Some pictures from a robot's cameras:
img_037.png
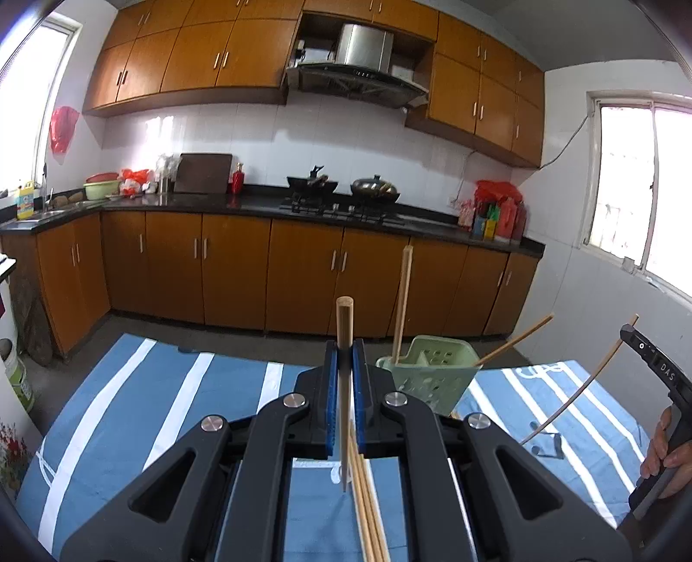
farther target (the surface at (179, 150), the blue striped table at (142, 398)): The surface at (179, 150)
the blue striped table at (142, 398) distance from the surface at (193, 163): 1.8 m
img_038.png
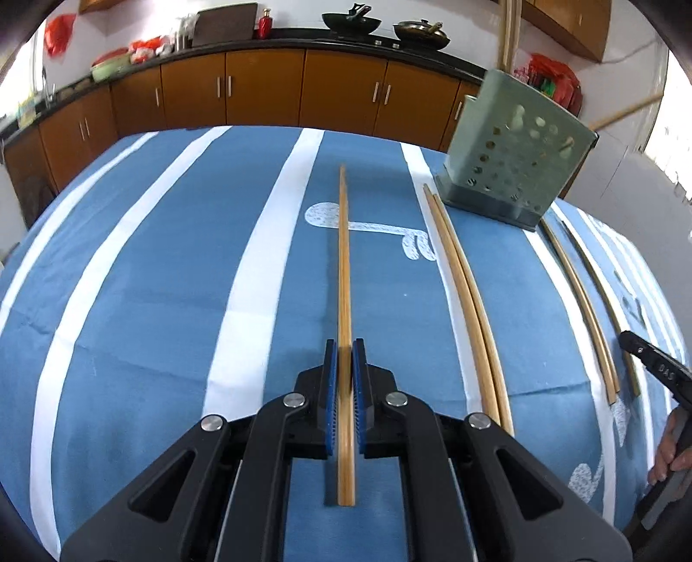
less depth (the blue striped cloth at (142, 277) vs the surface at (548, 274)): The blue striped cloth at (142, 277)
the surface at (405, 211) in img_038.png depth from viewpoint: 0.2 m
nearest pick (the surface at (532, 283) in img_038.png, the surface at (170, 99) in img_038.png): The surface at (532, 283) in img_038.png
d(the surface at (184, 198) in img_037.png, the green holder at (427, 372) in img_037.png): 1.7 m
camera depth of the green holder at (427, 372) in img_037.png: 0.3 m
